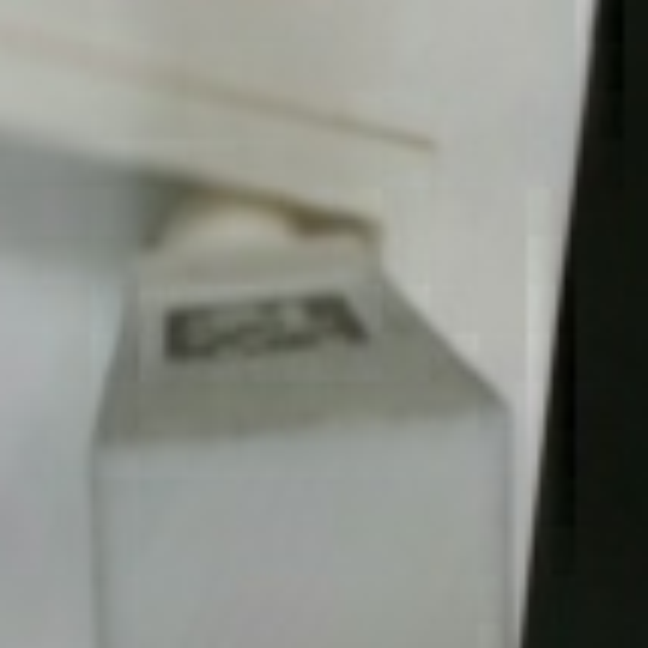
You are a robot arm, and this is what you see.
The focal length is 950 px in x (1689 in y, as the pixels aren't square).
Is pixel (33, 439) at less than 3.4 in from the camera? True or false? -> false
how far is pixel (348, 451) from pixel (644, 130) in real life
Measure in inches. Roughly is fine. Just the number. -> 5
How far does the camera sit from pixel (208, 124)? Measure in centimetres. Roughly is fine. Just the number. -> 14
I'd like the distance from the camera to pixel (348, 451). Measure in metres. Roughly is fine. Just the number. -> 0.07
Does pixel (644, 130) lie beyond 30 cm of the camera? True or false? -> false
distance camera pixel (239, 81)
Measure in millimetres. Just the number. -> 137
